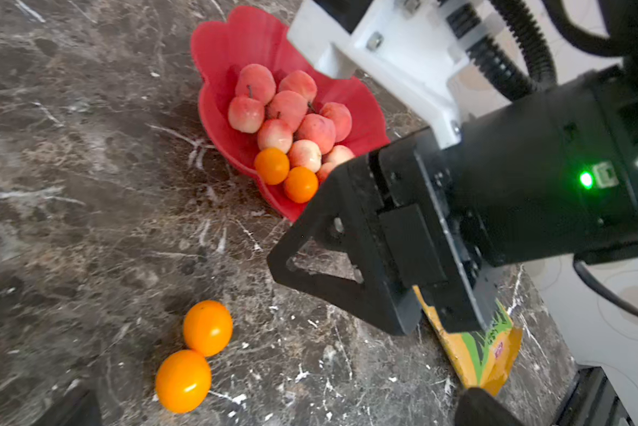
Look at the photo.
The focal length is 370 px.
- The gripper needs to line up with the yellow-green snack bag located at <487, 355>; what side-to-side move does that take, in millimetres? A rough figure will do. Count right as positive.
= 233
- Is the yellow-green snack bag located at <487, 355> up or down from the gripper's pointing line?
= down
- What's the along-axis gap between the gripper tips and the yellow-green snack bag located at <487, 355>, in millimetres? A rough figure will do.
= 224
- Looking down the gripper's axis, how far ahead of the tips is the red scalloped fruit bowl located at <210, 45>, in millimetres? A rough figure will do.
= 300
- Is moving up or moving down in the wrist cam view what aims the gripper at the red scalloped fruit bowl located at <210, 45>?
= up
